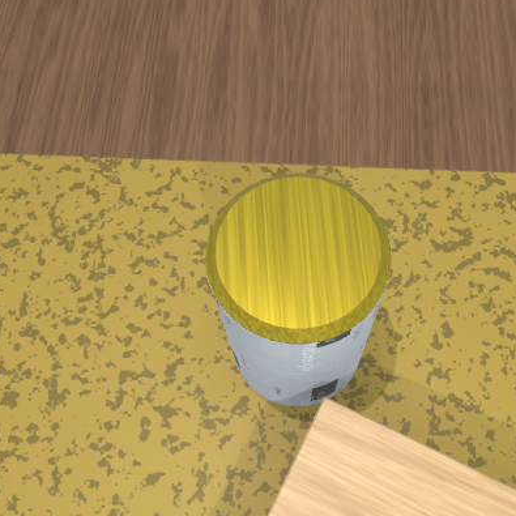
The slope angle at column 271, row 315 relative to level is 1°.
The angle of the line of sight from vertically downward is 24°.
